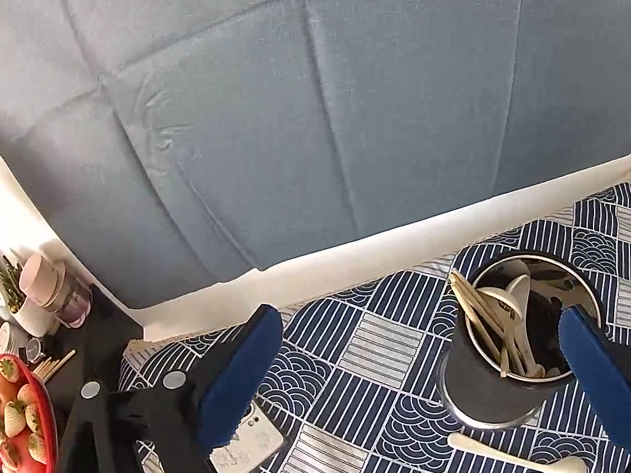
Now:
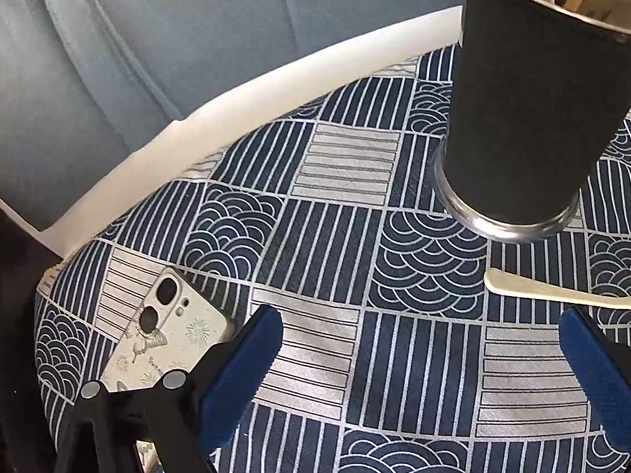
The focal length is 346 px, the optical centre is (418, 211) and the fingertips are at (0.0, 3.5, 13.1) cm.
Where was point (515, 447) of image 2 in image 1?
out of view
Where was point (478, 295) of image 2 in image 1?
[445, 460]
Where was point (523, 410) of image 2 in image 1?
out of view
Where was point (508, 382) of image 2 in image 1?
out of view
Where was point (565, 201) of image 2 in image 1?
[528, 409]
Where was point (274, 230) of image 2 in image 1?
[323, 388]
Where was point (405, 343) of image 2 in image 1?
out of view
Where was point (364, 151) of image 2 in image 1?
[394, 344]
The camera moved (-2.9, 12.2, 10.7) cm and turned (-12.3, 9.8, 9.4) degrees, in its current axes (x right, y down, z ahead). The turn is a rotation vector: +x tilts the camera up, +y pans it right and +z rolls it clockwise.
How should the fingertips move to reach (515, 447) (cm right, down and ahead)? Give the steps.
Same point in image 1: out of view, so can't triangulate
Estimated depth ≈ 16.3 cm
Right of the camera ≈ 5.8 cm
Down from the camera ≈ 14.0 cm
Offset = (right, down, depth) - fingertips = (5.8, 14.0, 16.3) - (0.0, 3.5, 13.1) = (5.8, 10.5, 3.2) cm
Is that point where the fingertips would close? no
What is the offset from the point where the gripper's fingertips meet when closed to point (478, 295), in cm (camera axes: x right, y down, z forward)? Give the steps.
Same point in image 1: (445, 460)
Lens distortion: too large to triangulate
Estimated depth ≈ 21.4 cm
Right of the camera ≈ 3.8 cm
Down from the camera ≈ 5.4 cm
Offset = (right, down, depth) - fingertips = (3.8, 5.4, 21.4) - (0.0, 3.5, 13.1) = (3.8, 1.9, 8.3) cm
Is that point where the fingertips would close? no
